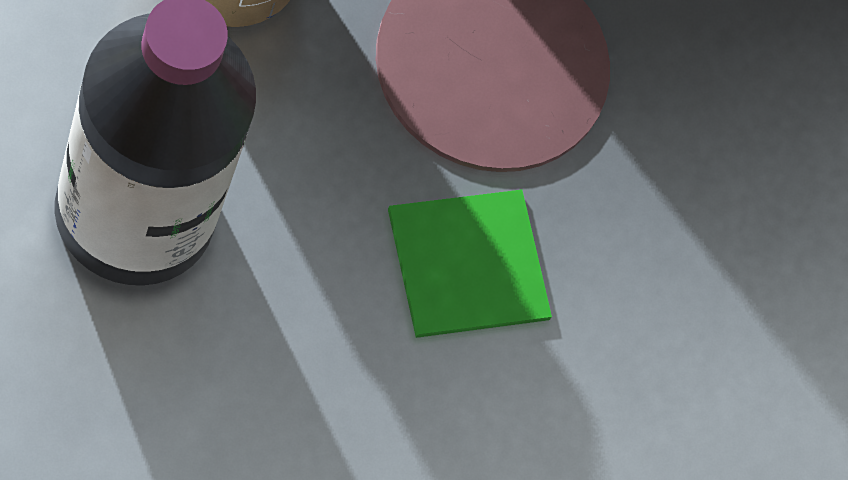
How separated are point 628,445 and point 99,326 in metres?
0.22

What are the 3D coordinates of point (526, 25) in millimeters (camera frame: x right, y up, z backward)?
(43, 90, -1539)

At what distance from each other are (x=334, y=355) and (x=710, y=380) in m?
0.16

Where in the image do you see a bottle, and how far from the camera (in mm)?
(154,143), 1354 mm

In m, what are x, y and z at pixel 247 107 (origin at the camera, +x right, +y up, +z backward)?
(-0.066, 0.050, -1.372)

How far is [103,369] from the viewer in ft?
4.76

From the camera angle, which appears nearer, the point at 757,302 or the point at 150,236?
the point at 150,236

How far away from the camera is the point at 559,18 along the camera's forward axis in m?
1.54

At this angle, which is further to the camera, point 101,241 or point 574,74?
point 574,74

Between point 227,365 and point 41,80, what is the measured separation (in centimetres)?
14.3

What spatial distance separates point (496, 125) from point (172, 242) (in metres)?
0.16

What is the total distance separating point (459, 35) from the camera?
1.53 meters

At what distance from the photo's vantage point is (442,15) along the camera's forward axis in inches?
60.39

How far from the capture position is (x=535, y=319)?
1.49 m

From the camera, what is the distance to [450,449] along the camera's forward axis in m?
1.46

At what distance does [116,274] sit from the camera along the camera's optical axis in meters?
1.46

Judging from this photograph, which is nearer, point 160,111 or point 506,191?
point 160,111

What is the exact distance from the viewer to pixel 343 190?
149.9cm
